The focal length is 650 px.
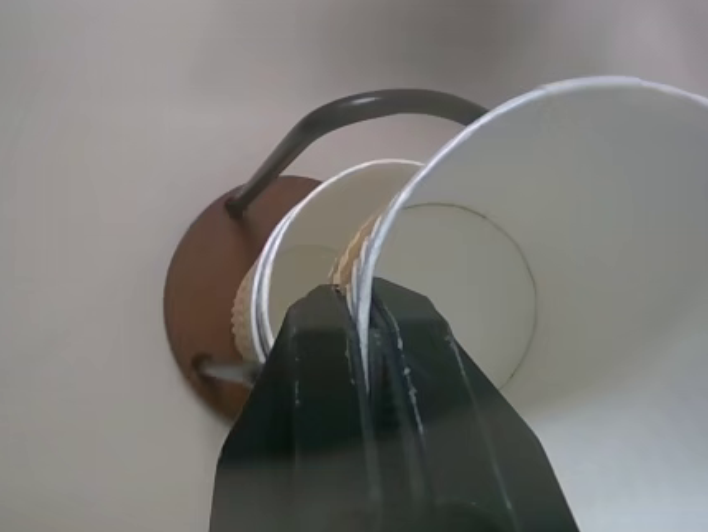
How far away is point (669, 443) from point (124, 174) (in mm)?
208

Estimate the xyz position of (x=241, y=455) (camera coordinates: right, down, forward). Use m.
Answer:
(-0.011, 0.019, 0.064)

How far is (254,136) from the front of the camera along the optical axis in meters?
0.275

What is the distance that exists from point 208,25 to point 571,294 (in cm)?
20.1

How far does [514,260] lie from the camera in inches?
6.18

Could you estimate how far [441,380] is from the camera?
7.0 cm

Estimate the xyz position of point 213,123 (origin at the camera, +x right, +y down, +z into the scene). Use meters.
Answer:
(-0.059, -0.060, 0.269)

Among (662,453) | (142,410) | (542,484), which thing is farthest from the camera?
(142,410)

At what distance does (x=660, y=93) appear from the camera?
0.085 m

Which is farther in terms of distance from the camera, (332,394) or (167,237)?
(167,237)

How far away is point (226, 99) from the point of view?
27.3 cm

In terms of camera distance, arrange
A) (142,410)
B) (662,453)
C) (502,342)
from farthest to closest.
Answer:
(142,410), (502,342), (662,453)

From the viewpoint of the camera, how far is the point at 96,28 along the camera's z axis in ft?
0.848

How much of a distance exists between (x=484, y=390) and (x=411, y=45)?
10.56 inches

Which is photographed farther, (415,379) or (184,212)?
(184,212)

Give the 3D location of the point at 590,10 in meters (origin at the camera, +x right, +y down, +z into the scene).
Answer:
(0.126, -0.137, 0.357)

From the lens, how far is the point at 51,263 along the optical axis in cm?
23.7

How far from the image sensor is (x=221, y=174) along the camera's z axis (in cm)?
26.7

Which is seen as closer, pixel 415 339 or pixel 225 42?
pixel 415 339

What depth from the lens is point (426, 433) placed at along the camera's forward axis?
6.5cm

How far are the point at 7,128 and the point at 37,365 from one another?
3.67 inches

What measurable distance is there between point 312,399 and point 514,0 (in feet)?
1.057
